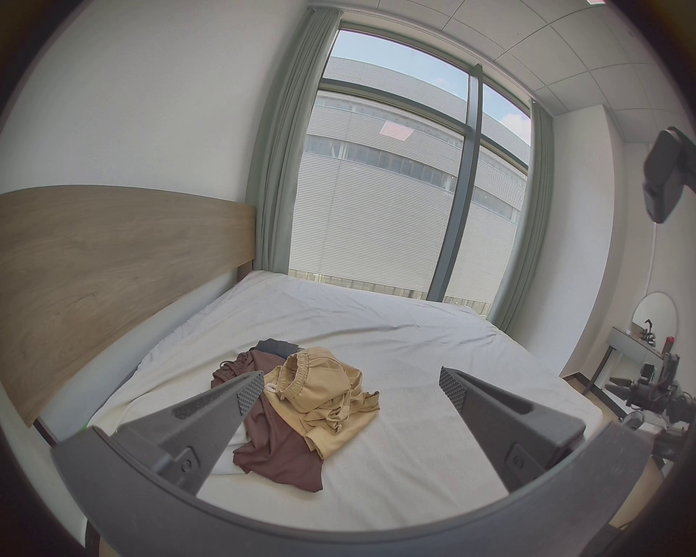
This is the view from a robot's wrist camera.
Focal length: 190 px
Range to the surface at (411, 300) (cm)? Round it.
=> 148 cm
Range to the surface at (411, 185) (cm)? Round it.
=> 144 cm
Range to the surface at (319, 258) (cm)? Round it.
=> 151 cm
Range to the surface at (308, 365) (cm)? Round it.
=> 41 cm
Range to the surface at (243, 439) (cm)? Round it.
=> 27 cm
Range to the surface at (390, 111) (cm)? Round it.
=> 124 cm
